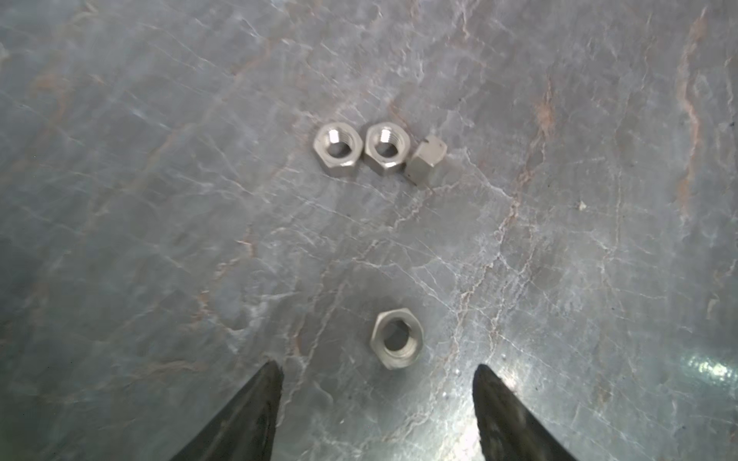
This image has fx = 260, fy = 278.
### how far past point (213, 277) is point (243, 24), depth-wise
about 2.9 centimetres

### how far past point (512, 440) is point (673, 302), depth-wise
about 8.4 centimetres

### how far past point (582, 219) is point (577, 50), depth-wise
about 2.6 centimetres

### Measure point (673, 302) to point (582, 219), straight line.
about 6.7 centimetres

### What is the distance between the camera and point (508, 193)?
about 14.8 centimetres

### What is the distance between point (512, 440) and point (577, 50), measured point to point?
about 22.5 centimetres

